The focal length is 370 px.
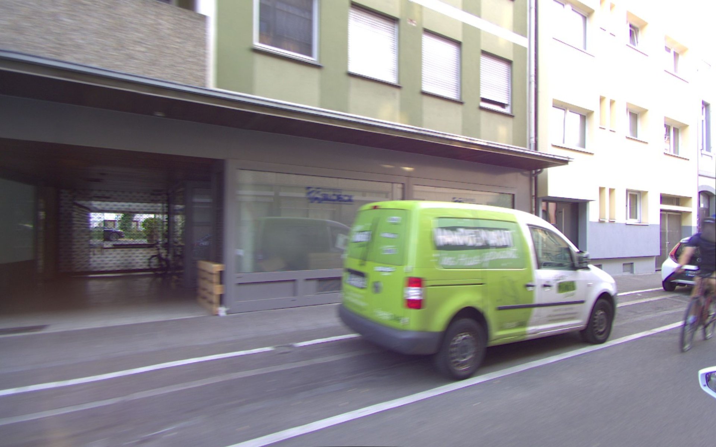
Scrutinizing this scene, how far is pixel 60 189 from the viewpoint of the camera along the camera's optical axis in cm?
1074

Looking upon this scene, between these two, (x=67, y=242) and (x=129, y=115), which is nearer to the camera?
(x=129, y=115)

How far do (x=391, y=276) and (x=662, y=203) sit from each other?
15892 millimetres

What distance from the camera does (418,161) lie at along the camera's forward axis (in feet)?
26.8

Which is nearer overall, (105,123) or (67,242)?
(105,123)

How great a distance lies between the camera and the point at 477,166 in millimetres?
9175

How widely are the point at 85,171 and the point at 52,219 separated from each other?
3.95 m

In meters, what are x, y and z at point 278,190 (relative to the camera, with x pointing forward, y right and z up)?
(6.55, -1.47, 0.62)

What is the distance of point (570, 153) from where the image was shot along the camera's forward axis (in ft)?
35.2

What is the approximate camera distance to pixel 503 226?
14.1 ft

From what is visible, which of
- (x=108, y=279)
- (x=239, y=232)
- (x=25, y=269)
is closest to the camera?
(x=239, y=232)

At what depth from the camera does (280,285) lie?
21.4 feet

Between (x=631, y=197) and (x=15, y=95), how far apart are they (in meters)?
17.4

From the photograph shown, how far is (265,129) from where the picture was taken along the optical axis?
646 centimetres

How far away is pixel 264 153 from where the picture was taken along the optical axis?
6.39 meters

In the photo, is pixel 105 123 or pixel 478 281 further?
pixel 105 123

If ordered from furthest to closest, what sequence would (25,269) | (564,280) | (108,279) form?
(108,279) > (25,269) > (564,280)

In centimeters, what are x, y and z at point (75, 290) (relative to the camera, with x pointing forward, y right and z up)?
(776, -603, -132)

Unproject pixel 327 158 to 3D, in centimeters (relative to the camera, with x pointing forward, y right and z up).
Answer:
(702, -64, 124)

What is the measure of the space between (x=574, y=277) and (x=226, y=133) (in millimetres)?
5591

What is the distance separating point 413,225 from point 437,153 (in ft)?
17.1

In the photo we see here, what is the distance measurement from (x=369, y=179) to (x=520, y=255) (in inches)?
153

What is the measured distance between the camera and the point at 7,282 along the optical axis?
774cm
